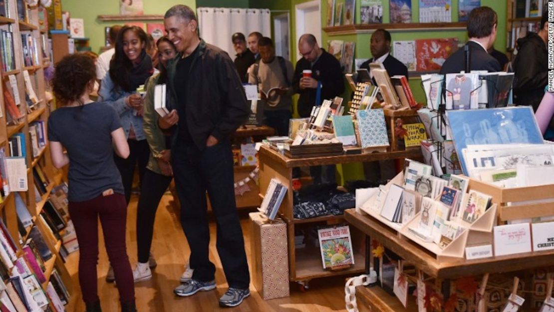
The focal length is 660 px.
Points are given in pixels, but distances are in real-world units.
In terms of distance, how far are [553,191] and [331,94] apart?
3.81 m

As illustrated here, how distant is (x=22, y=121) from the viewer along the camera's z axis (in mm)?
3982

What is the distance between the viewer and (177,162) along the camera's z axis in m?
3.85

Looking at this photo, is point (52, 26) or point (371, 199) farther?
point (52, 26)

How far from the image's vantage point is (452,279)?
2.50 m

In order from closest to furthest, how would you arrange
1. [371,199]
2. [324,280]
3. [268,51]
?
1. [371,199]
2. [324,280]
3. [268,51]

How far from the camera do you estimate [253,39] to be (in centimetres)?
788

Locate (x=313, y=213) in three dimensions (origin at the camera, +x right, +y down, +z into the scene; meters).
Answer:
(0.22, 0.35, 4.01)

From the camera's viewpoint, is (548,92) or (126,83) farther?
(126,83)

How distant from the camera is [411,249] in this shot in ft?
8.09

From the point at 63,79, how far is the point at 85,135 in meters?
0.30

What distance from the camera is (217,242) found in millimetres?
3934

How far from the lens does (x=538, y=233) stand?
2385mm

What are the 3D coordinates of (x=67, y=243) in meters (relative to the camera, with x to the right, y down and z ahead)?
(-1.64, 0.68, 5.14)

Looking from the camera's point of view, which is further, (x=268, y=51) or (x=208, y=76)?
(x=268, y=51)

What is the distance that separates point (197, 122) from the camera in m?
3.66

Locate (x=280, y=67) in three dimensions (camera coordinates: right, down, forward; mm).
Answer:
(40, -933, 6957)

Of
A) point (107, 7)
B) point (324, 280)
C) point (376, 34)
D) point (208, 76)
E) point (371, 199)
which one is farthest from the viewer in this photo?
point (107, 7)

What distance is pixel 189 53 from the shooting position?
12.0 ft

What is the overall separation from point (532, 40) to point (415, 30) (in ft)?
5.54

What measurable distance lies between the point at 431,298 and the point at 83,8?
717cm

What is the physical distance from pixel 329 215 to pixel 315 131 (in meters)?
0.53

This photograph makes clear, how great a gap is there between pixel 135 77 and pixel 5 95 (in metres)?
0.91
